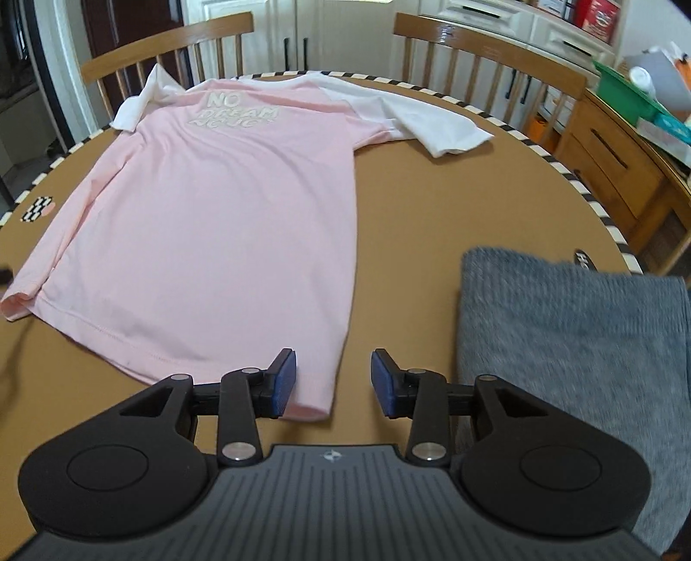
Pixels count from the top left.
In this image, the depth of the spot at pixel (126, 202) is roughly 11 in.
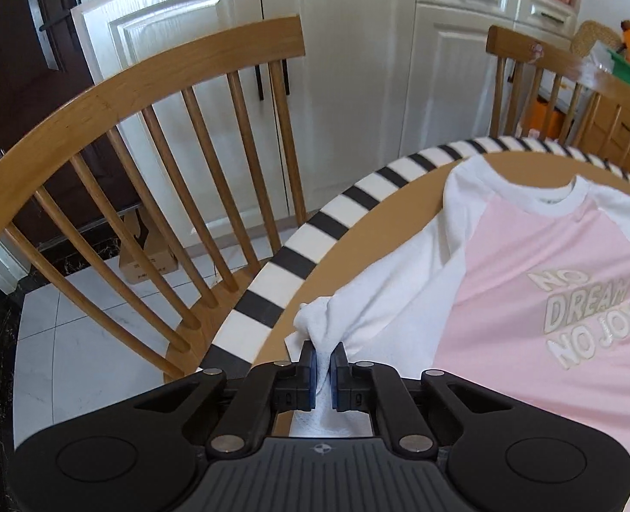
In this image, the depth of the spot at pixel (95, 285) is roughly 47 in.
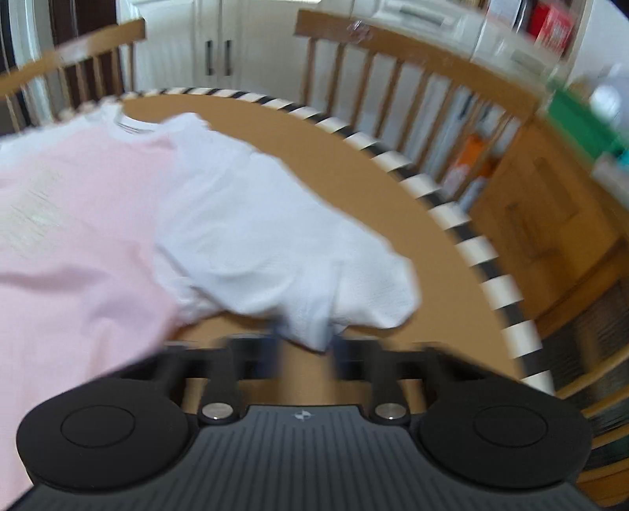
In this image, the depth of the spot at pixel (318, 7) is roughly 26 in.
